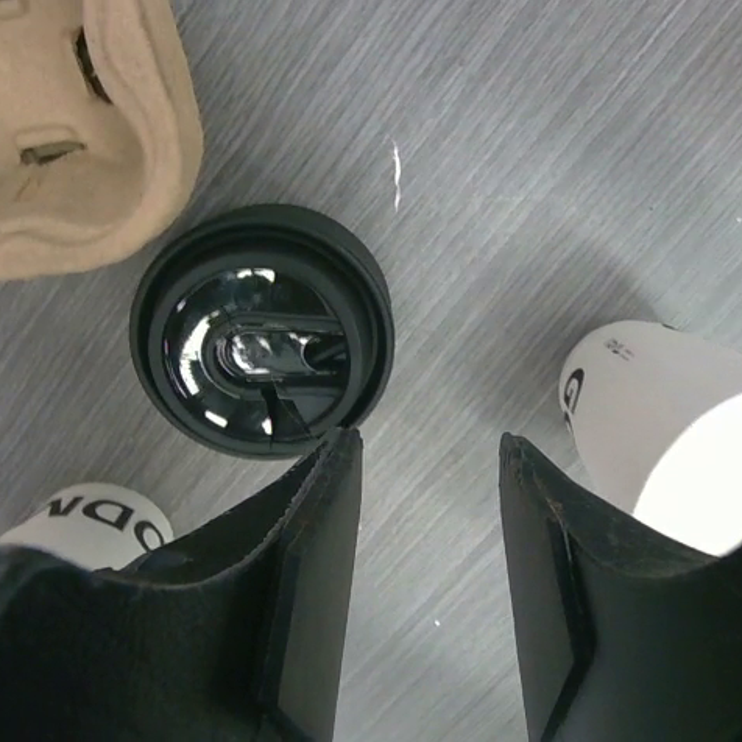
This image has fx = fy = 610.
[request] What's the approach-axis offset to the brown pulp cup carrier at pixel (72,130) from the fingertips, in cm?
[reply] ~10.3cm
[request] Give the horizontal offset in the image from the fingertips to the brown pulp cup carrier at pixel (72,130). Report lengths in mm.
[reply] left by 114mm
